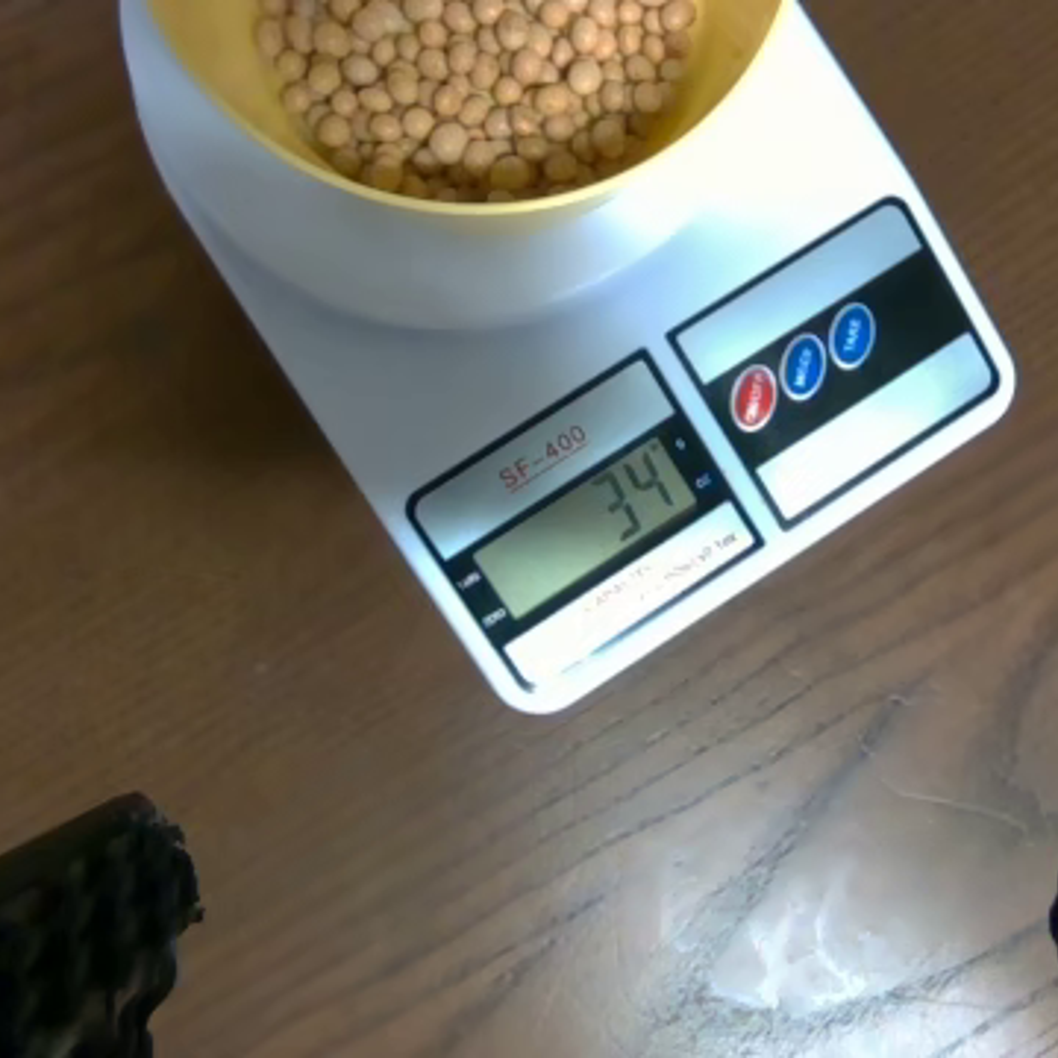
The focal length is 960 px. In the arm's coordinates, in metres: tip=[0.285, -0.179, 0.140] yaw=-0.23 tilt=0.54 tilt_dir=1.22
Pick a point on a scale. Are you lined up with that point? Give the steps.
Scale: pixel (612, 436)
Spot straight below the gripper: (580, 706)
Gap right in the image ≈ 0.006 m
Gap up in the image ≈ 0.065 m
Image right, in the arm's axes = (cos(yaw), sin(yaw)) = (cos(-0.23), sin(-0.23)) = (0.974, -0.228)
Image up, in the arm's axes = (-sin(yaw), cos(yaw)) = (0.228, 0.974)
Move = gap right * image right + gap up * image up = 0.006 * (0.974, -0.228) + 0.065 * (0.228, 0.974) = (0.021, 0.062) m
Target = tip + move = (0.285, -0.179) + (0.021, 0.062) = (0.306, -0.117) m
Length of the move = sqrt(0.021^2 + 0.062^2) = 0.065 m
Lined up (within 0.02 m)? 0.065 >= 0.02, so no
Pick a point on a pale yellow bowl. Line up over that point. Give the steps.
Pale yellow bowl: pixel (227, 63)
Spot straight below the gripper: (580, 706)
Gap right in the image ≈ -0.069 m
Gap up in the image ≈ 0.125 m
Image right, in the arm's axes = (cos(yaw), sin(yaw)) = (cos(-0.23), sin(-0.23)) = (0.974, -0.228)
Image up, in the arm's axes = (-sin(yaw), cos(yaw)) = (0.228, 0.974)
Move = gap right * image right + gap up * image up = -0.069 * (0.974, -0.228) + 0.125 * (0.228, 0.974) = (-0.039, 0.137) m
Target = tip + move = (0.285, -0.179) + (-0.039, 0.137) = (0.246, -0.042) m
Length of the move = sqrt((-0.039)^2 + 0.137^2) = 0.142 m
Already lined up (within 0.02 m)? 0.142 >= 0.02, so no
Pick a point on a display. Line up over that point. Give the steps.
Display: pixel (553, 548)
Spot straight below the gripper: (580, 706)
Gap right in the image ≈ -0.007 m
Gap up in the image ≈ 0.038 m
Image right, in the arm's axes = (cos(yaw), sin(yaw)) = (cos(-0.23), sin(-0.23)) = (0.974, -0.228)
Image up, in the arm's axes = (-sin(yaw), cos(yaw)) = (0.228, 0.974)
Move = gap right * image right + gap up * image up = -0.007 * (0.974, -0.228) + 0.038 * (0.228, 0.974) = (0.002, 0.039) m
Target = tip + move = (0.285, -0.179) + (0.002, 0.039) = (0.287, -0.140) m
Length of the move = sqrt(0.002^2 + 0.039^2) = 0.039 m
Already lined up (within 0.02 m)? 0.039 >= 0.02, so no
